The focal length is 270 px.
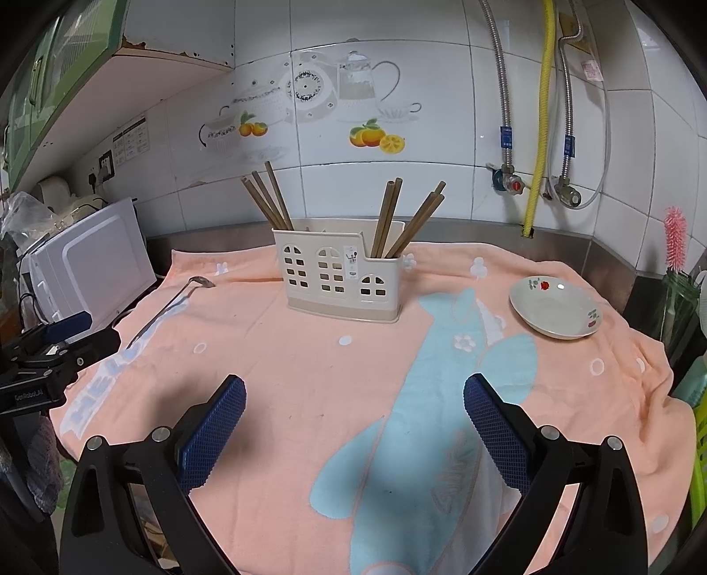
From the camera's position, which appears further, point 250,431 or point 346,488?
point 250,431

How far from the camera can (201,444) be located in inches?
2.68

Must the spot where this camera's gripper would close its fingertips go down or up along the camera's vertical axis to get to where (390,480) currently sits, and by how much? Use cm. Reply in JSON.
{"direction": "down", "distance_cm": 13.2}

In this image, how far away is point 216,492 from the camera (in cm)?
19.7

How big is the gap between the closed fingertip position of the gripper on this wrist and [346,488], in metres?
0.16

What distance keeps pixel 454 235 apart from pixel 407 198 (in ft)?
0.37

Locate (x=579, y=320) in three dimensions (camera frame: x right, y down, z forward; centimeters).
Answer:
(39.0, 3.3, 34.8)

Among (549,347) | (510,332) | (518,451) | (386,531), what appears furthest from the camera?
(510,332)

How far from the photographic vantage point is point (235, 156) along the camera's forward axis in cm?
47.2

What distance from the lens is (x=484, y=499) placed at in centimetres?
17.8

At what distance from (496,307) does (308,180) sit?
0.42m

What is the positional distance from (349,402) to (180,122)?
0.66 meters

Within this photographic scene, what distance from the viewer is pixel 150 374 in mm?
328

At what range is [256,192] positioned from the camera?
1.114 ft

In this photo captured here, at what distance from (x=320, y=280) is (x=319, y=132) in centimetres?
28.4

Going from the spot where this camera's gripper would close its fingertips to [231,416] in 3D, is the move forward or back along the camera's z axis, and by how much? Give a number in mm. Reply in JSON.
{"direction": "back", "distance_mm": 37}

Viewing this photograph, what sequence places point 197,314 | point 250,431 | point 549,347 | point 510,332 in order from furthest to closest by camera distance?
1. point 197,314
2. point 510,332
3. point 549,347
4. point 250,431

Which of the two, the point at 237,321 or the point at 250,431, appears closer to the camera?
the point at 250,431

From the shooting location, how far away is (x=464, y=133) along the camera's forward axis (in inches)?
15.50

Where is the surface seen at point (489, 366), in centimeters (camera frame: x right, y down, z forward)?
(18.2, 8.7, 32.2)

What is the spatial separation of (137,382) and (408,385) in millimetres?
405

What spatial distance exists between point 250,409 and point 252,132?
0.49m

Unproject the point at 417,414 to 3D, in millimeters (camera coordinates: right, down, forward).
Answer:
(72, 125, 276)

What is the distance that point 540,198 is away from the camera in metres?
0.42

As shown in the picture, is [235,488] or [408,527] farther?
[235,488]

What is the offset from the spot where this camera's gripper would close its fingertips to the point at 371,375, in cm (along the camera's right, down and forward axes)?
(2.2, 5.7, 20.2)

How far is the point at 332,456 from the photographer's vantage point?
24.0 centimetres
